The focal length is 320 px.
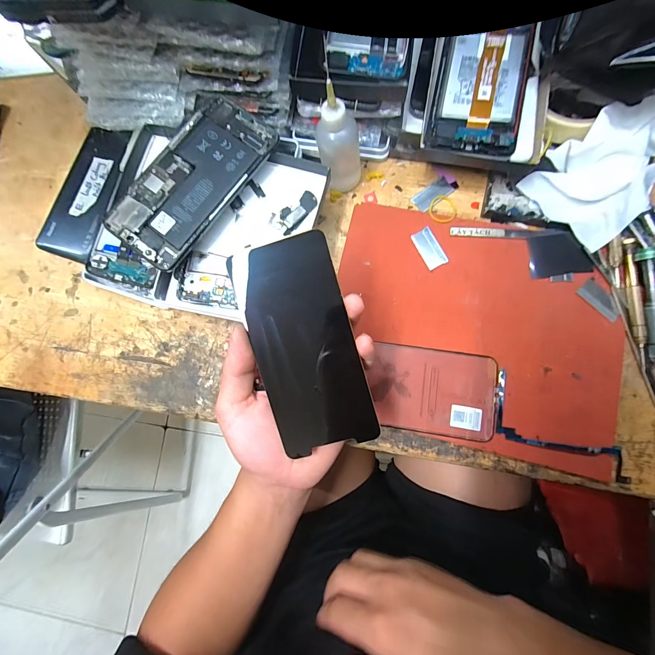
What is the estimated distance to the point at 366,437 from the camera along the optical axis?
22.7cm

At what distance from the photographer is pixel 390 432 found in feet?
0.944

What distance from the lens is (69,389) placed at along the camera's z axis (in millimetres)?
320

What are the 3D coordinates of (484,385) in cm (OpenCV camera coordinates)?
(13.6, 5.0, 27.9)

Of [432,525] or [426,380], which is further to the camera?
[432,525]

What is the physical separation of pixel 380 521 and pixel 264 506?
20.9 centimetres

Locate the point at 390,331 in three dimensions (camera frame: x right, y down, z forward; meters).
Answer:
(0.058, 0.003, 0.295)

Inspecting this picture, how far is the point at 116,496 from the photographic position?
1019 millimetres

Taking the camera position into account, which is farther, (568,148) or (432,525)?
(432,525)

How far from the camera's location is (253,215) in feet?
0.964

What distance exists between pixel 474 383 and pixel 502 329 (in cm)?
5.5

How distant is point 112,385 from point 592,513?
78.4cm

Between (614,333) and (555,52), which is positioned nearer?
(555,52)

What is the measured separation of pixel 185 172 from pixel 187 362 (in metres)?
0.172

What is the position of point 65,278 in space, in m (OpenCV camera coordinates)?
(-0.277, -0.052, 0.341)

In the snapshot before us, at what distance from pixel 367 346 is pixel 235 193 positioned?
0.179 metres

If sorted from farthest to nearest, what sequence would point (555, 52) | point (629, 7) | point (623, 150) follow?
point (623, 150)
point (555, 52)
point (629, 7)

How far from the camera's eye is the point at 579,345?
0.276 m

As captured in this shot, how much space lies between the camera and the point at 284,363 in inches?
8.91

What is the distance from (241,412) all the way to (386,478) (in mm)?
319

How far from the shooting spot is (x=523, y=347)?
0.280 meters

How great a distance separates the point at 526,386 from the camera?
276mm

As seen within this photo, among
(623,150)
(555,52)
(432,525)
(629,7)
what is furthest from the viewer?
(432,525)
